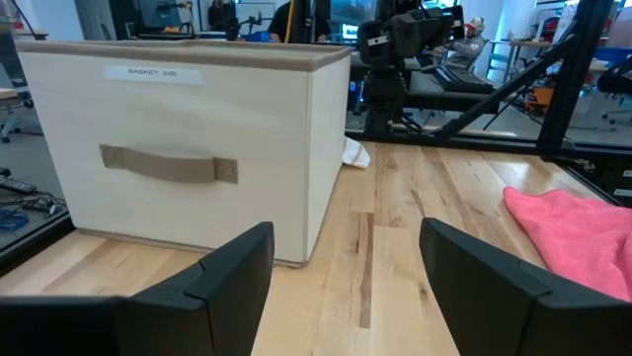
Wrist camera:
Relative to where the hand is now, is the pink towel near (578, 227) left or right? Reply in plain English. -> To reach the pink towel, the hand has to go right.
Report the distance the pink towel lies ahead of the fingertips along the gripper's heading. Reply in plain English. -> Projected onto the approach axis, the distance from the fingertips to the pink towel comes to 10.3 in.
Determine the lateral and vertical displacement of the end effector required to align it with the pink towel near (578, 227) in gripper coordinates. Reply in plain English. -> In the gripper's own frame, pointing the fingers straight at the pink towel near (578, 227) calls for a shift of 12.5 in to the right and 5.4 in down.
